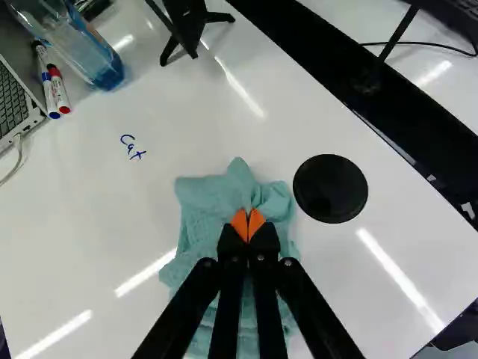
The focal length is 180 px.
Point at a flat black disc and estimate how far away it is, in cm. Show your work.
Position in the image: (331, 188)
Endpoints: (293, 188), (368, 188)
Size in the image = 368 - 293 = 75 px
Real size ≈ 9.0 cm
Distance = focal length × real size / size in the image = 180 × 9.0 / 75 = 21.6 cm
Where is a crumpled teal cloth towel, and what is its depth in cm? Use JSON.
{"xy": [205, 194], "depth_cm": 20.1}
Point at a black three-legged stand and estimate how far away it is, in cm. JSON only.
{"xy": [183, 22], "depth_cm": 21.8}
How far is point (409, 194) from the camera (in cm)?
20.7
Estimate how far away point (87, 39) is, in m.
0.247
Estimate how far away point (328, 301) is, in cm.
19.0
